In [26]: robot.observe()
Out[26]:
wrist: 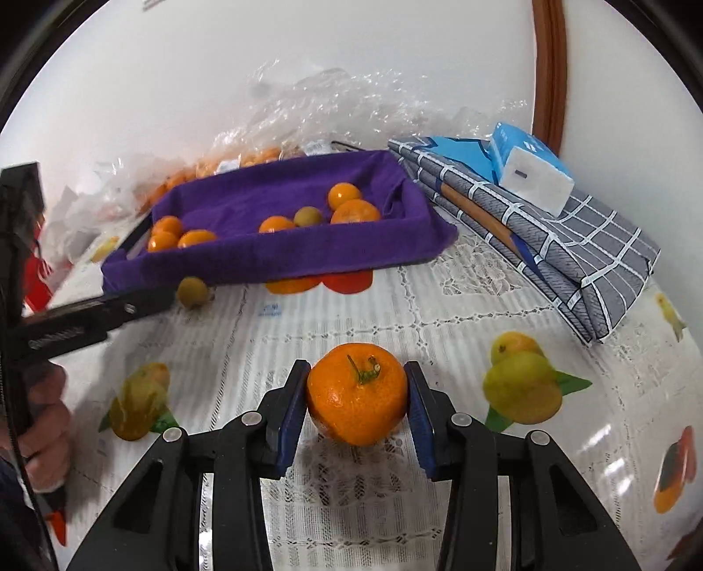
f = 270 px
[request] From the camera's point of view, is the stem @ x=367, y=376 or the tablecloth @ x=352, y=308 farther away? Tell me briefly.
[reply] Farther: the tablecloth
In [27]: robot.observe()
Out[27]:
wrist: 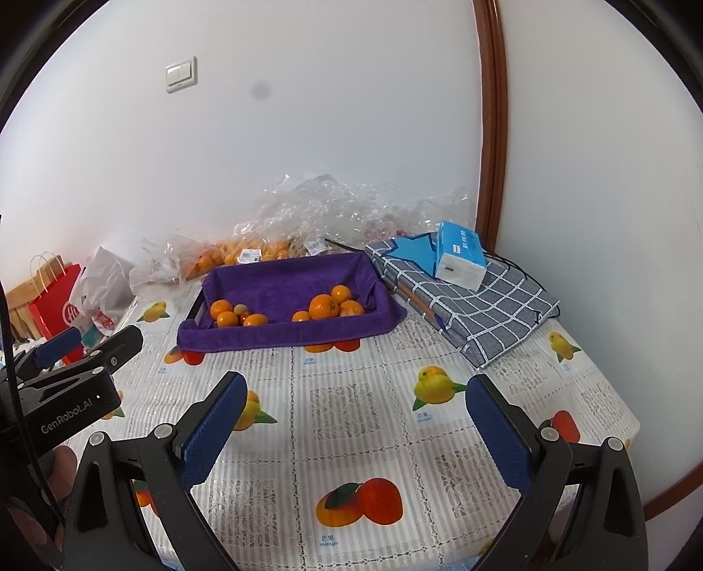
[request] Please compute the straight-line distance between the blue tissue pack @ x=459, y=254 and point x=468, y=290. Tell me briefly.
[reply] Around 0.073 meters.
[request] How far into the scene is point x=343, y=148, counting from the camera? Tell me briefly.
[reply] 0.590 meters, roughly.
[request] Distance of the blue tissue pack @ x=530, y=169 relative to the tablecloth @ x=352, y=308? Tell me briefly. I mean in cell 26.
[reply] Approximately 0.243 meters.
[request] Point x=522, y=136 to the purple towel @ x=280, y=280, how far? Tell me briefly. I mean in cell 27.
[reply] It comes to 0.681 meters.
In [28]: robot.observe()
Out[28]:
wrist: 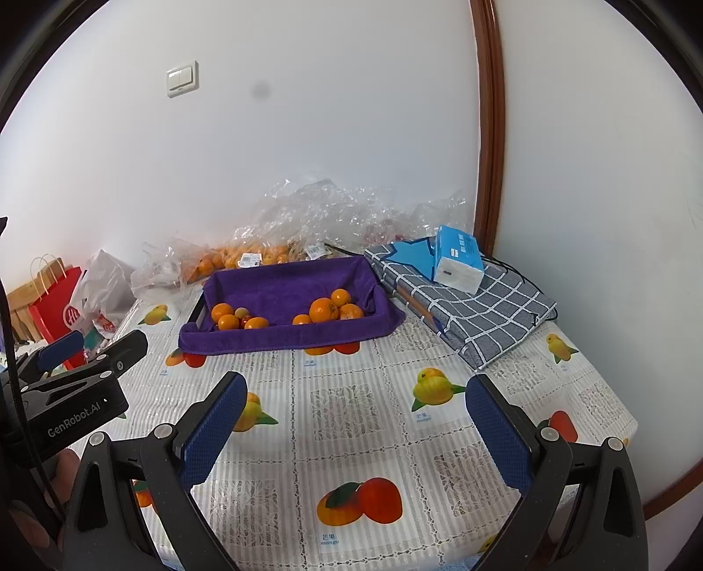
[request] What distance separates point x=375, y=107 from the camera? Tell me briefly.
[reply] Estimated at 0.547 meters.
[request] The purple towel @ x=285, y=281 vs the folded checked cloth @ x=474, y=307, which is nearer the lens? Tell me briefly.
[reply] The folded checked cloth is closer to the camera.
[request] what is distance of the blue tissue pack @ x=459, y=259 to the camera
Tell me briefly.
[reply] I'd estimate 0.453 meters.
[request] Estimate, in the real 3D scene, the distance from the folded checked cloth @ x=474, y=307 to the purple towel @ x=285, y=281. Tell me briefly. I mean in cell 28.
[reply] Just about 0.369 meters.
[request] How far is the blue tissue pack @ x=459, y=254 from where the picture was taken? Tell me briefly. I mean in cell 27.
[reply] 0.446 meters or so.
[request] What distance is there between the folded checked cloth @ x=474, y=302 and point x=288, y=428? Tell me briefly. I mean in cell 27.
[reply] Roughly 0.349 meters.
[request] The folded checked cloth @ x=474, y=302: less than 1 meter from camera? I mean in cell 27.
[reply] yes
